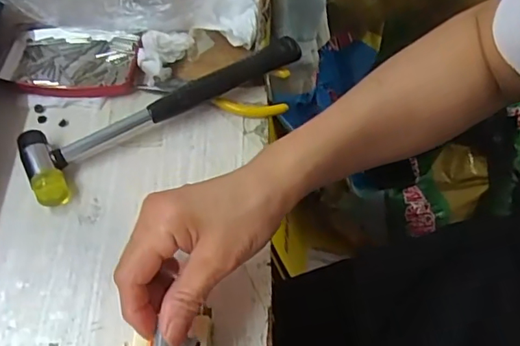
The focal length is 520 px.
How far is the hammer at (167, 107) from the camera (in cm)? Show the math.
Opposite edges: (20, 159), (301, 56)
Physical span across the line of sight ≈ 23.7 cm
Span in the image = √((301 - 20)² + (159 - 56)²) = 299 px
Depth = focal length × physical span / span in the image = 520 × 23.7 / 299 = 41.2 cm
